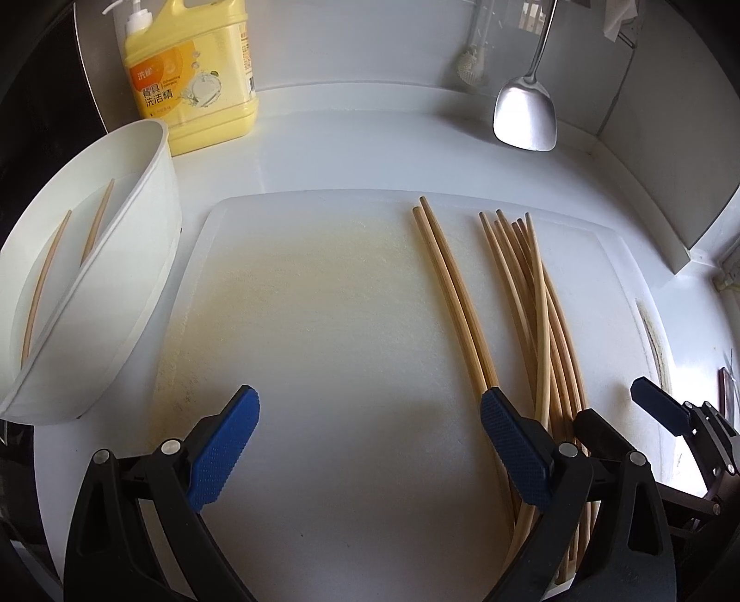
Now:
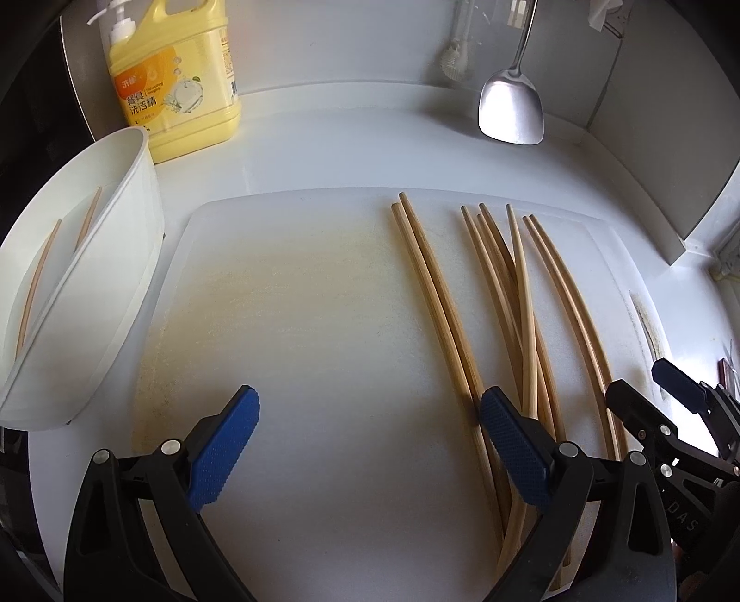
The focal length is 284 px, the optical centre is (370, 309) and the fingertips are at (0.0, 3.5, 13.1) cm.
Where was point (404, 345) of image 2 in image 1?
[427, 347]
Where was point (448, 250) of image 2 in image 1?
[468, 256]
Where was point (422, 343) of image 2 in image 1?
[444, 346]
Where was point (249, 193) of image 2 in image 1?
[267, 191]
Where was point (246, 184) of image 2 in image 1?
[261, 182]
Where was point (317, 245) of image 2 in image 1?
[340, 246]
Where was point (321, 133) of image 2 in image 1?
[339, 133]
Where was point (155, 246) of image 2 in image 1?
[174, 240]
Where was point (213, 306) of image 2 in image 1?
[236, 303]
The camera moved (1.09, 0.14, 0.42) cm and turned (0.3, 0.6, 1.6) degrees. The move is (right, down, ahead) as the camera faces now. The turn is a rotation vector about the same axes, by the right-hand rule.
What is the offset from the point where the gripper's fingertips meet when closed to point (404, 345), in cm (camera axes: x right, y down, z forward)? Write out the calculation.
Match in image 1: (427, 347)
Lens distortion: small
With the camera's turn undone = (427, 347) rotated by (-0.3, -0.6, -1.6) degrees = (425, 347)
Disparity in x = 425 - 404 = 21 px
Pixels from centre = 425 - 370 = 55 px
Depth = (focal length × move right - pixels from centre × move ahead) / disparity = (284 × 1.09 - 55 × 0.42) / 21 = (309.56 - 23.1) / 21 = 286.46 / 21 = 13.6 cm
Right of the camera = (x - centre x) × depth / focal length = (404 - 370) × 13.6 / 284 = 1.6 cm
Down from the camera = (y - centre y) × depth / focal length = (345 - 309) × 13.6 / 284 = 1.7 cm
From the fingertips = (right, down, depth) - fingertips = (1.6, 1.7, 13.6) - (0.0, 3.5, 13.1) = (1.6, -1.8, 0.5) cm
Would the fingertips close on that exact spot? maybe
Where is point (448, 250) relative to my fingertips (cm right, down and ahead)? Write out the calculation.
Match in image 1: (468, 256)
Lens distortion: too large to triangulate
Depth by eye ≈ 16.6 cm
Right of the camera ≈ 4.8 cm
Down from the camera ≈ -3.6 cm
From the fingertips = (right, down, depth) - fingertips = (4.8, -3.6, 16.6) - (0.0, 3.5, 13.1) = (4.8, -7.1, 3.5) cm
Would the fingertips close on that exact spot? no
